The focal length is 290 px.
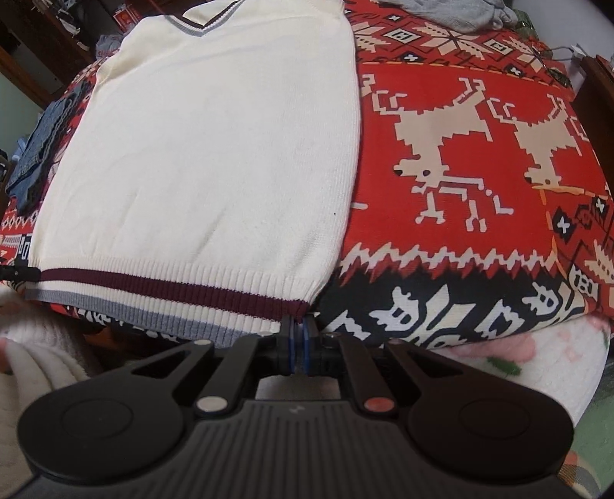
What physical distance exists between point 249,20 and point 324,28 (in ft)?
0.400

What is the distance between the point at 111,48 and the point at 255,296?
243.5 cm

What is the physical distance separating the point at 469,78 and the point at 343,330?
10.47 inches

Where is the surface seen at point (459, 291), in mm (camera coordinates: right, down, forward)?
(103, 24, 160)

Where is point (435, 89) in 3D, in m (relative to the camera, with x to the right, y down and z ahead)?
(0.128, -0.152, 0.212)

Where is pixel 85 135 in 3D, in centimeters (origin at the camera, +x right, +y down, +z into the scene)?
(-32.2, -17.8, 32.0)

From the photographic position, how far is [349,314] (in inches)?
6.79

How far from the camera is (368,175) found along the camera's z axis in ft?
0.653

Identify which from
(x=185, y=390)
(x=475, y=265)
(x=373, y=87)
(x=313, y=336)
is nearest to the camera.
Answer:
(x=185, y=390)

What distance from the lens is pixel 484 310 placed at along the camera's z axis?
153 mm

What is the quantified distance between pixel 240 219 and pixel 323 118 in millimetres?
108

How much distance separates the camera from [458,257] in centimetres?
16.7

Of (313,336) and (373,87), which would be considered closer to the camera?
(313,336)

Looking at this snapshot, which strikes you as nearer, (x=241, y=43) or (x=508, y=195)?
(x=508, y=195)

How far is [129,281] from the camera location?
208 millimetres

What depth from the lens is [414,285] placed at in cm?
16.8

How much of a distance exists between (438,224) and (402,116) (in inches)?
3.97

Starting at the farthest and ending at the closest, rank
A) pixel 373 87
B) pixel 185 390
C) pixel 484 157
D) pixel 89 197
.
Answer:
pixel 89 197 → pixel 373 87 → pixel 484 157 → pixel 185 390

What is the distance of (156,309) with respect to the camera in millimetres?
195

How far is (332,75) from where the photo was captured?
0.231 meters

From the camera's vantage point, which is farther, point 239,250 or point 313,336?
point 239,250

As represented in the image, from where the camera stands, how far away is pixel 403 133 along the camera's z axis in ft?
0.669

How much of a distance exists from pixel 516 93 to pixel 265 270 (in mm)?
299
